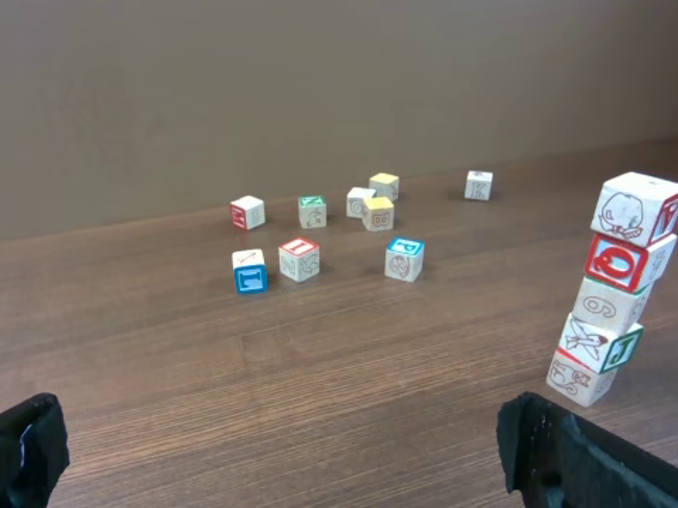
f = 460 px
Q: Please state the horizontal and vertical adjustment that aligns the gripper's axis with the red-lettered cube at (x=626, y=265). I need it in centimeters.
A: right 18.9 / down 4.5
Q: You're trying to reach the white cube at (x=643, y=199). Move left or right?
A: right
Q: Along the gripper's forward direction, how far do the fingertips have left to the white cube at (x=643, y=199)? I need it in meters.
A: 0.156
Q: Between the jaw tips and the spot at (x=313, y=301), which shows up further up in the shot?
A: the spot at (x=313, y=301)
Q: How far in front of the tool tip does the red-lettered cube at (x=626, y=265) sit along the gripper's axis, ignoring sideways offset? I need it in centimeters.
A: 15.6
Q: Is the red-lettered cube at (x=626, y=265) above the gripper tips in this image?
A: yes
